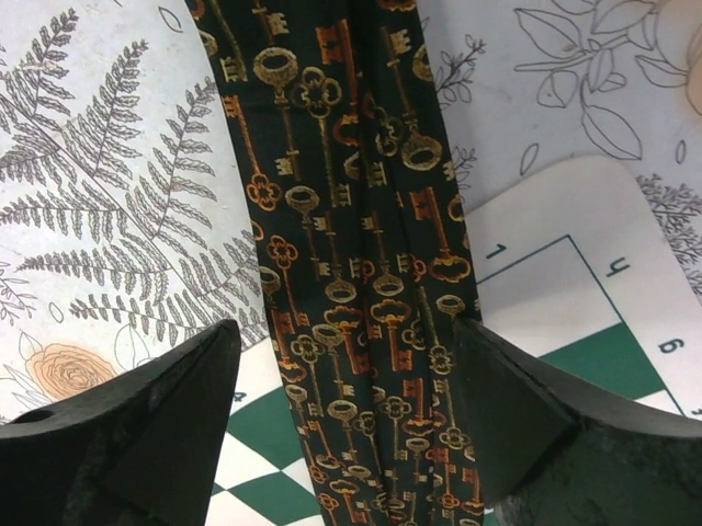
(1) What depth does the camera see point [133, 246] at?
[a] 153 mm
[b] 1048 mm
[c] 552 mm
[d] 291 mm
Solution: a
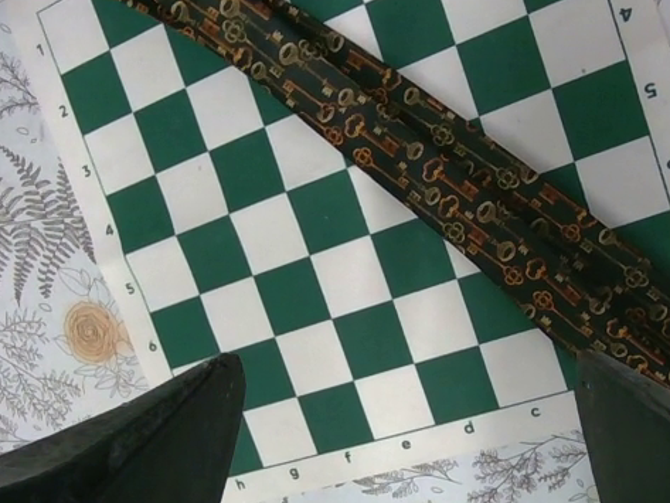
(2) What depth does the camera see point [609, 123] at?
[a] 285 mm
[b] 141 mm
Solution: a
